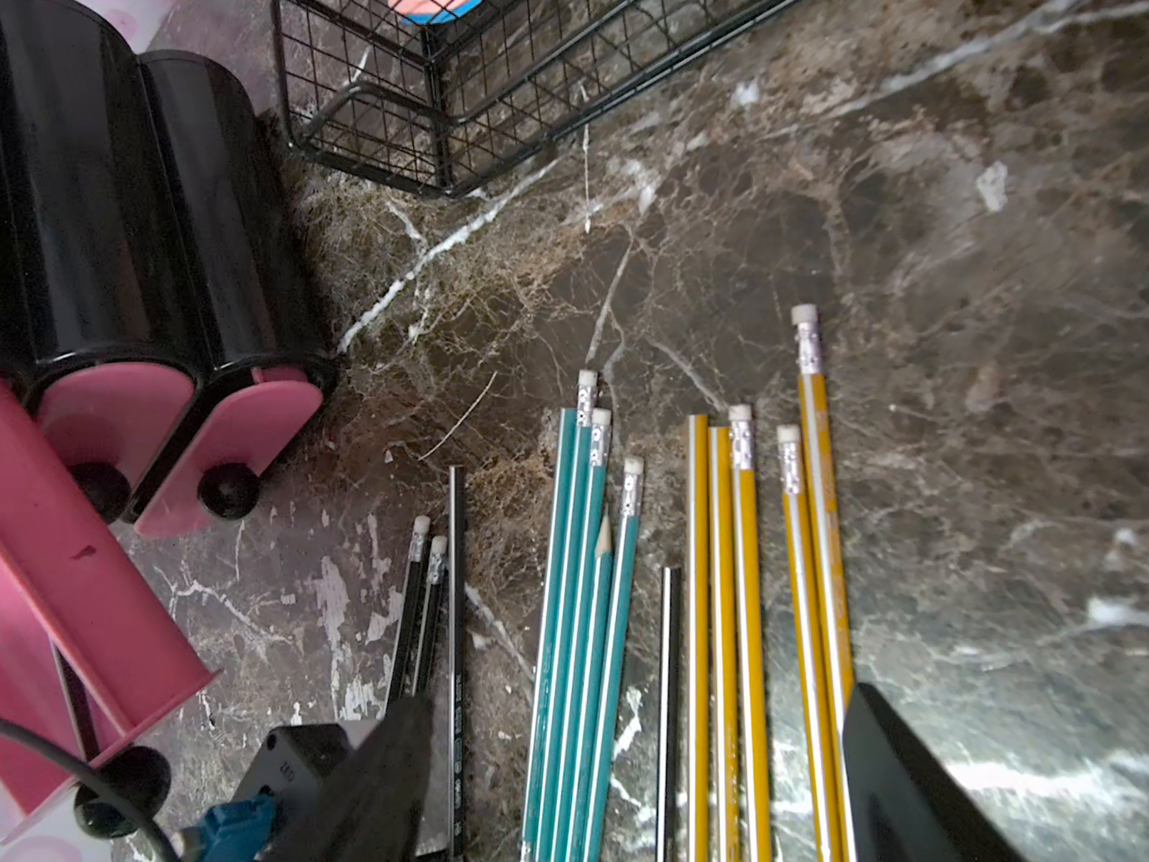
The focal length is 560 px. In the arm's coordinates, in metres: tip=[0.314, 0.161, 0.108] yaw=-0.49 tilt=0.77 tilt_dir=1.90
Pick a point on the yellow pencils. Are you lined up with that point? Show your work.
Yellow pencils: at (727, 602)
Spot straight below the gripper: (797, 601)
Gap right in the picture ~ -0.023 m
Gap up in the picture ~ -0.004 m
Picture right, in the arm's axes = (cos(yaw), sin(yaw)) = (cos(-0.49), sin(-0.49)) = (0.882, -0.471)
Picture up, in the arm's axes = (-sin(yaw), cos(yaw)) = (0.471, 0.882)
Move = gap right * picture right + gap up * picture up = -0.023 * (0.882, -0.471) + (-0.004) * (0.471, 0.882) = (-0.022, 0.007) m
New position = tip + move = (0.314, 0.161) + (-0.022, 0.007) = (0.292, 0.168) m
Distance to move = sqrt((-0.022)**2 + 0.007**2) = 0.023 m
Lined up (within 0.02 m)? 0.023 >= 0.02, so no
